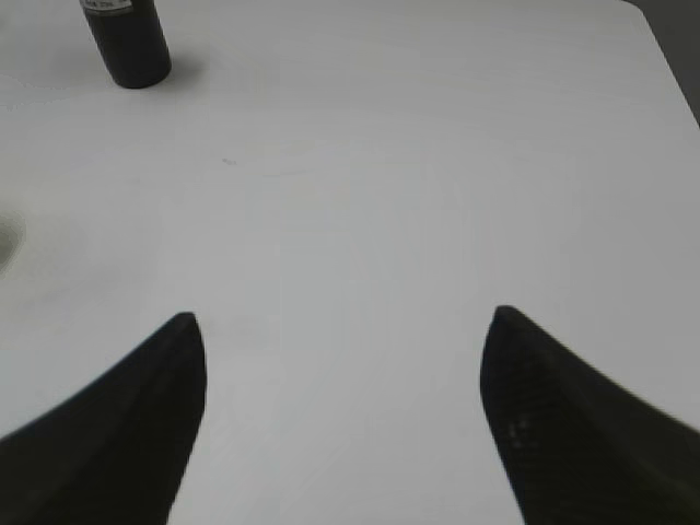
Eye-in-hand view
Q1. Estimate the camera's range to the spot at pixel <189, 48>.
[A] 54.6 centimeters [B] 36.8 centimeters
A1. A

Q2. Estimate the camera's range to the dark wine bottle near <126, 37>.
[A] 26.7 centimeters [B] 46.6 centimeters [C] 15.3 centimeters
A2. B

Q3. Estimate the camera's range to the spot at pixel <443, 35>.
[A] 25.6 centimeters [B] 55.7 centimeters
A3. B

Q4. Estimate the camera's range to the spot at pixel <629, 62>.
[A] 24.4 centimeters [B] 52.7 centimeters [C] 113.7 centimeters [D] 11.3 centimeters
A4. B

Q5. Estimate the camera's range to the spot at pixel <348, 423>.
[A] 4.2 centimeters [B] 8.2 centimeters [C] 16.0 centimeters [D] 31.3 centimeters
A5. D

